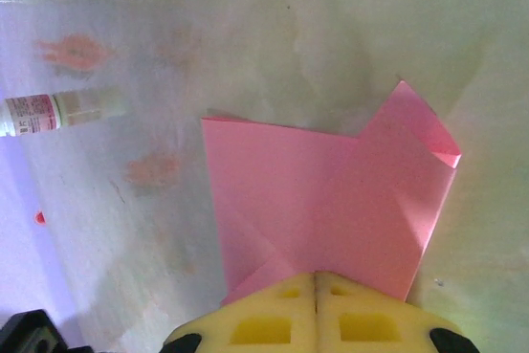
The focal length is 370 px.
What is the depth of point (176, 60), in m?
0.124
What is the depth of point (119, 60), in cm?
16.4
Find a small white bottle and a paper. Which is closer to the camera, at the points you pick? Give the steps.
Small white bottle: at (36, 113), depth ≈ 27.8 cm
Paper: at (307, 201), depth ≈ 9.1 cm
Compare the depths: 9.1 < 27.8
Closer to the camera: paper
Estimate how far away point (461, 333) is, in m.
0.064
